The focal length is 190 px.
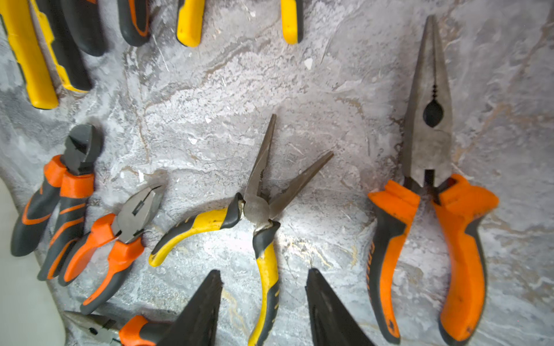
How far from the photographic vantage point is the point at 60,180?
0.168m

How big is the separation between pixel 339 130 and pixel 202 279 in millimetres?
157

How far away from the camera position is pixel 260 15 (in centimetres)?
12.3

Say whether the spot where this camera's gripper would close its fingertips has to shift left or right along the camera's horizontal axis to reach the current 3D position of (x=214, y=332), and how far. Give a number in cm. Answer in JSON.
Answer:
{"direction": "left", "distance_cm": 2.3}

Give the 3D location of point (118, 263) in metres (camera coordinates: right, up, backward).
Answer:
(-0.122, -0.071, -0.159)

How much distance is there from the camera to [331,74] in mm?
119

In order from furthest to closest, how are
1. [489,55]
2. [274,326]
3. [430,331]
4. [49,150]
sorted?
[49,150] → [274,326] → [430,331] → [489,55]

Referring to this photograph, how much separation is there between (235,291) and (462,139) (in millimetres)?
184

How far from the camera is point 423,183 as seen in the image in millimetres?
112

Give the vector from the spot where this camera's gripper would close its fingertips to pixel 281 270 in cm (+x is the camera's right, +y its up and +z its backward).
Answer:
(1.1, -2.0, -5.2)

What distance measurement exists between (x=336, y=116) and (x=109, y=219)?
19.4cm

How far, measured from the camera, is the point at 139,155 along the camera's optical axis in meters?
0.162

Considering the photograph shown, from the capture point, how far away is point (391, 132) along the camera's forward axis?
0.383 ft

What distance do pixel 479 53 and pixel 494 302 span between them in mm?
136

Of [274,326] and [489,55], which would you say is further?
[274,326]

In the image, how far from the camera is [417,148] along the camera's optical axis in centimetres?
9.9

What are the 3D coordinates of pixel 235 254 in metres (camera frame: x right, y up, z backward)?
(-0.025, -0.062, -0.155)

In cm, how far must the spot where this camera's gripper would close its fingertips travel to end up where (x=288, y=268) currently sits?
5.6

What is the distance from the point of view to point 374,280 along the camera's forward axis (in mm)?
115

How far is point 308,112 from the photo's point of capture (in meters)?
0.126

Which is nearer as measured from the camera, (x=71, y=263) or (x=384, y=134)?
(x=384, y=134)

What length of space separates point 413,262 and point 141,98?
0.223m

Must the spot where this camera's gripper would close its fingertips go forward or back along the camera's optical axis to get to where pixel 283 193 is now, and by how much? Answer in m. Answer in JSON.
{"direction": "forward", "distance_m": 0.039}

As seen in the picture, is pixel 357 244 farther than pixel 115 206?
No

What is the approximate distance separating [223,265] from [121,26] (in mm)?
176

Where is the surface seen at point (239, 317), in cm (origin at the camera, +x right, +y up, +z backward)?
(-2.3, -11.6, -16.4)

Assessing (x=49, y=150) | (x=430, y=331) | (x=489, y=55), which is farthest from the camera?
(x=49, y=150)
